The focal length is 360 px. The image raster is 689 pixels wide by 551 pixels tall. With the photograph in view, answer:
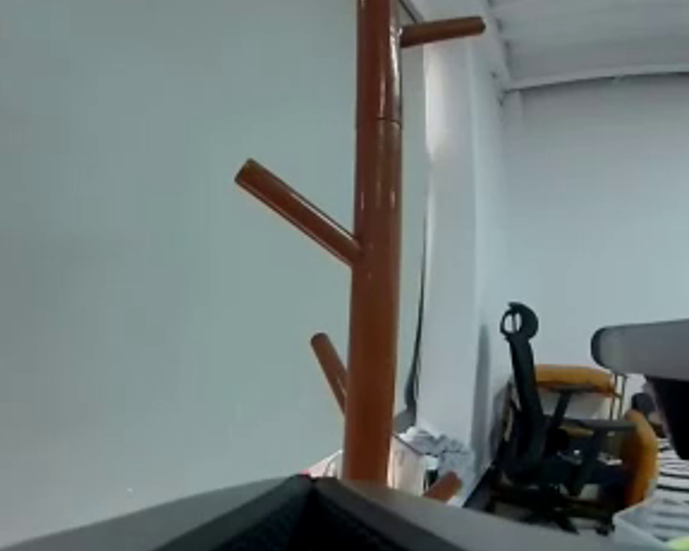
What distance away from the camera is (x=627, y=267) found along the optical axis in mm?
2132

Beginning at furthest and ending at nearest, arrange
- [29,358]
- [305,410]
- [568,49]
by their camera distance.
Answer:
[568,49] → [305,410] → [29,358]

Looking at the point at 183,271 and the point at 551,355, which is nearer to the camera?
the point at 183,271

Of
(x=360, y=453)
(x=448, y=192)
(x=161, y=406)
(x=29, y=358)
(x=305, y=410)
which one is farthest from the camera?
(x=448, y=192)

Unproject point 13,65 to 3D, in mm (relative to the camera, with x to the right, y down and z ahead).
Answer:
(-469, -320, 361)

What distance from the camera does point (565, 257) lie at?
236.0 centimetres

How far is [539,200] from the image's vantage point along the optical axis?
8.201 ft

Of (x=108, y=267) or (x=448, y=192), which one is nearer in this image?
(x=108, y=267)

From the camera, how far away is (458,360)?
5.397 ft

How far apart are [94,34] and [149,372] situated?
59.2cm

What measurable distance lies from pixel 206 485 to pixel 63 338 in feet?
1.402

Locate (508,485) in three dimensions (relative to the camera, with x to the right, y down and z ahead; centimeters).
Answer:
(103.9, 126.7, 194.2)

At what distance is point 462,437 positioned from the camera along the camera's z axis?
160.3 cm

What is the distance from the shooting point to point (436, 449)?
1396 mm

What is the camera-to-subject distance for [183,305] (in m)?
0.618

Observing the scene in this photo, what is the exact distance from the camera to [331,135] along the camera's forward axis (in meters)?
1.033

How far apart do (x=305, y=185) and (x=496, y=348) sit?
1747 millimetres

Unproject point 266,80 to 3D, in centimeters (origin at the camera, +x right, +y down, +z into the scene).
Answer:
(-18.0, -47.7, 81.1)

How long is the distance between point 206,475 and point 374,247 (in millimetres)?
670

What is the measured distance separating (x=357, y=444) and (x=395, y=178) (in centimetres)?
17.5

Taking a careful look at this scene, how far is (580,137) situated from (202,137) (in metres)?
2.750

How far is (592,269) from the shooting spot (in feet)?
7.412

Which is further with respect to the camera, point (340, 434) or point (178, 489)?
point (340, 434)
